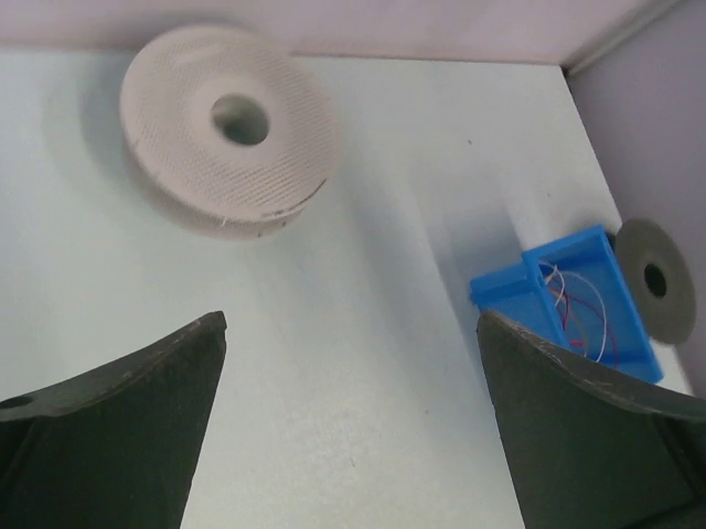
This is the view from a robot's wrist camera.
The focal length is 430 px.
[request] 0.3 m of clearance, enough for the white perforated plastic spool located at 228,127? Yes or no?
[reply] Yes
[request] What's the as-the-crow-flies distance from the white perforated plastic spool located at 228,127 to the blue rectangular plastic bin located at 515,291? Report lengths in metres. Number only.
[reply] 0.360
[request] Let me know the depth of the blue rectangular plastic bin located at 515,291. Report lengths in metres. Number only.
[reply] 0.497
